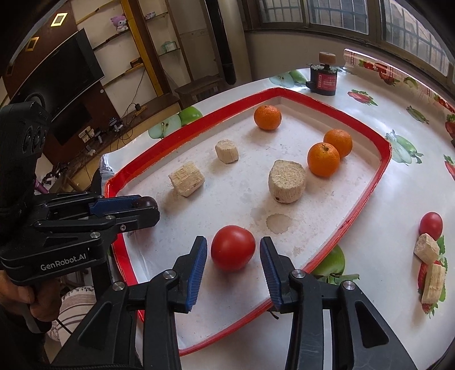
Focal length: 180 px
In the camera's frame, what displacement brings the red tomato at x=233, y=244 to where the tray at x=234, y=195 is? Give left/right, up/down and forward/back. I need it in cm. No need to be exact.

0 cm to the right, 3 cm up and 6 cm forward

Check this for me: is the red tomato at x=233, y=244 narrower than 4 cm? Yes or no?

yes

